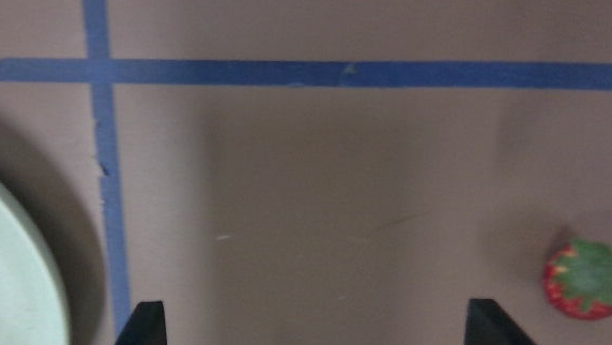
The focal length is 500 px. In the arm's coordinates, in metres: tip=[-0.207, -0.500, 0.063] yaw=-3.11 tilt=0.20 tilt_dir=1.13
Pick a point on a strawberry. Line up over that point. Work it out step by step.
Strawberry: pixel (577, 274)
Where the gripper would land: (320, 227)
Error right in the picture ~ 0.100 m
Error up in the picture ~ -0.009 m
Picture right, in the arm's axes = (cos(yaw), sin(yaw)) = (cos(-3.11), sin(-3.11)) = (-1.000, -0.032)
Picture up, in the arm's axes = (-sin(yaw), cos(yaw)) = (0.032, -1.000)
Move = error right * picture right + error up * picture up = 0.100 * (-1.000, -0.032) + (-0.009) * (0.032, -1.000) = (-0.100, 0.006) m
New position = tip + move = (-0.207, -0.500) + (-0.100, 0.006) = (-0.307, -0.494) m
Length of the move = sqrt((-0.100)**2 + 0.006**2) = 0.100 m
Lined up already (within 0.02 m)? 0.100 >= 0.02, so no
